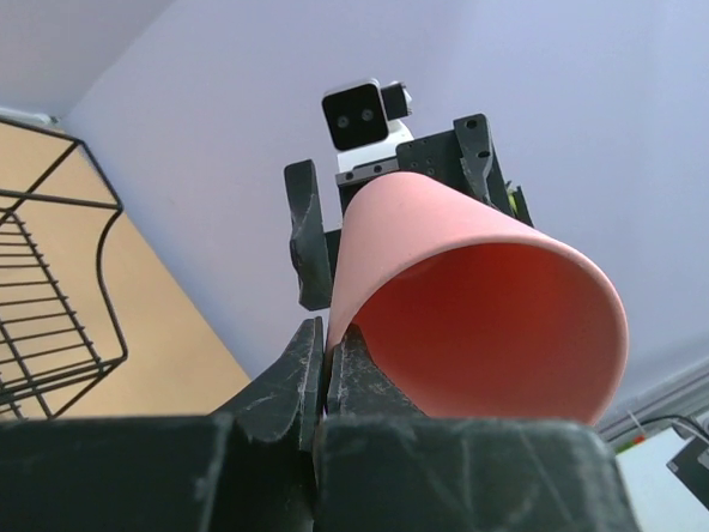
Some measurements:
Input: I'm wondering how far the point at (13, 37) is from the cup at pixel (478, 308). Report lengths in centimeters. Number only.
Output: 80.6
Input: Identify the one closer to the camera: the point at (655, 127) or the cup at pixel (478, 308).
Output: cup at pixel (478, 308)
Input: Which has the lower depth value, the point at (541, 325) or the point at (562, 29)?
Output: point at (541, 325)
